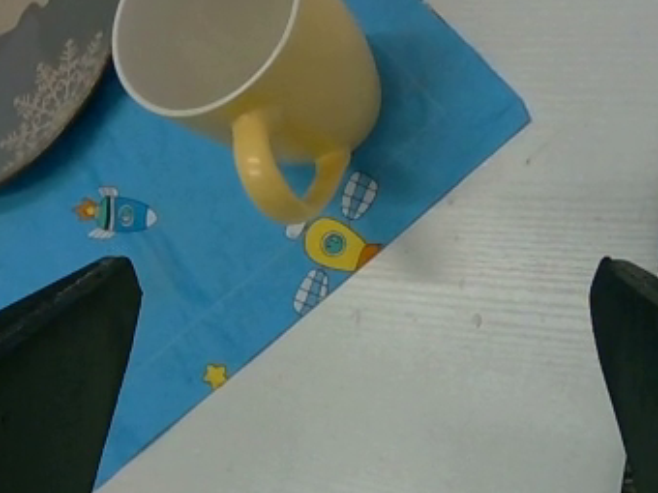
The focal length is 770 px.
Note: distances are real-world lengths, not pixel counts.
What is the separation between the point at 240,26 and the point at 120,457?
0.203m

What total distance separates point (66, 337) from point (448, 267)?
21.3 centimetres

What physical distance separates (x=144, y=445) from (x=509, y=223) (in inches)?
7.59

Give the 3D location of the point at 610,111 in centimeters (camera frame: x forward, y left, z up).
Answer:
(29.4, -11.2, 5.4)

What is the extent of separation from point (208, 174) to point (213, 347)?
82mm

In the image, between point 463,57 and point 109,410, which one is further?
point 463,57

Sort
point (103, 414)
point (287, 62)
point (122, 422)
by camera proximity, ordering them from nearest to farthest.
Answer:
point (103, 414)
point (287, 62)
point (122, 422)

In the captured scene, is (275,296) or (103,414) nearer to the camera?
(103,414)

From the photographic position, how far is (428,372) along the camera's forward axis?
310 millimetres

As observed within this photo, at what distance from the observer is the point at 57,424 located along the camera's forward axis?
4.60 inches

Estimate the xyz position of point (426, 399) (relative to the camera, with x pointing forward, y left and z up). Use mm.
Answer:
(308, -39, -60)

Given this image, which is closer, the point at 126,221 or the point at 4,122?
the point at 126,221

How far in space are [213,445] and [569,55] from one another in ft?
0.744

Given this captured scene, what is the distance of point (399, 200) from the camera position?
32.7 cm

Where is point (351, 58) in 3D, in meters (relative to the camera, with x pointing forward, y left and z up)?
(0.289, -0.009, 0.073)

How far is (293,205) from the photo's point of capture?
25.8 cm

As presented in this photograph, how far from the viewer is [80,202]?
0.405 meters

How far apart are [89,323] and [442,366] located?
20.1cm

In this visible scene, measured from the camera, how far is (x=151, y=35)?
28.6cm

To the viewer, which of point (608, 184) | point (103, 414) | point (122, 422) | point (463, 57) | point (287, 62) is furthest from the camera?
point (122, 422)

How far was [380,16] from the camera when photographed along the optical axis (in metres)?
0.348

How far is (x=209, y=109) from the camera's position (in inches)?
9.96

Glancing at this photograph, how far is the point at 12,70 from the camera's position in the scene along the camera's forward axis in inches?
17.34
